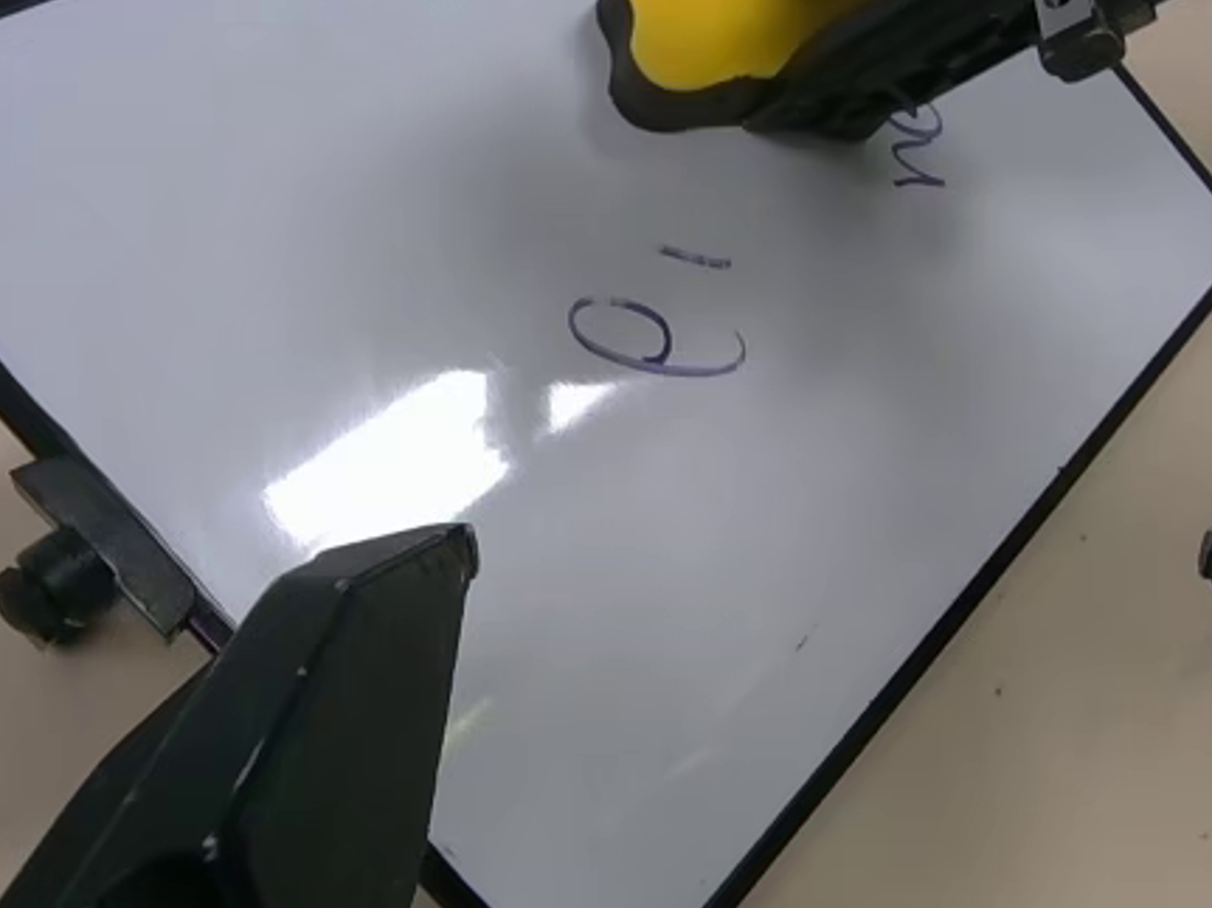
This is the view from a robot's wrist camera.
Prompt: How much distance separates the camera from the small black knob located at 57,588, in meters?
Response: 0.154 meters

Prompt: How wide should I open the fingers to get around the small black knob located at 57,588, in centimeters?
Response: 1.5 centimeters

